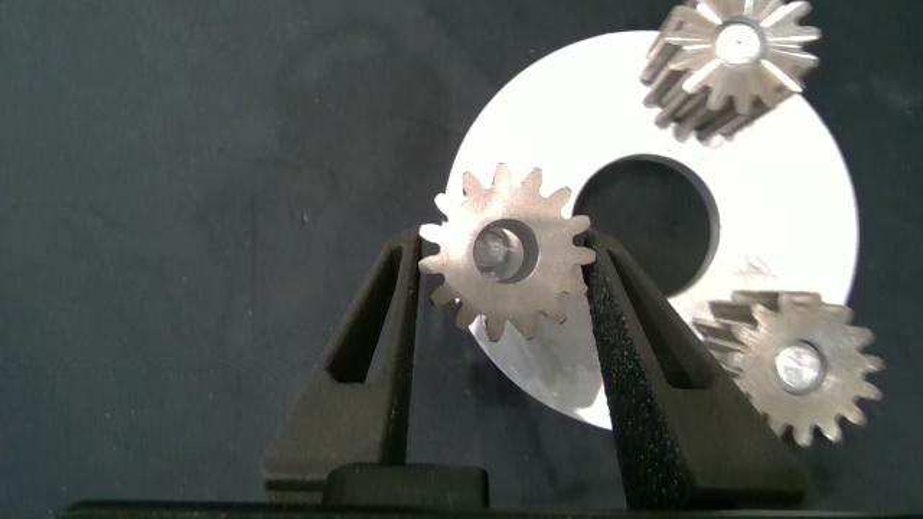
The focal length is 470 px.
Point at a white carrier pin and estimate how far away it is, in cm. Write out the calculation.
Pixel: (798, 365)
Edges: (792, 345), (807, 390)
Size in the image = √((807 - 792)² + (390 - 345)²) = 47 px
Physical size ≈ 1.3 cm
Depth = focal length · physical size / size in the image = 470 · 1.3 / 47 = 13.0 cm
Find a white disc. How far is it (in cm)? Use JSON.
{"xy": [786, 216], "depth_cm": 16.0}
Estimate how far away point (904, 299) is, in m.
0.164
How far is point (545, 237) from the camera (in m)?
0.109
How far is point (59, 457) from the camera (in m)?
0.178
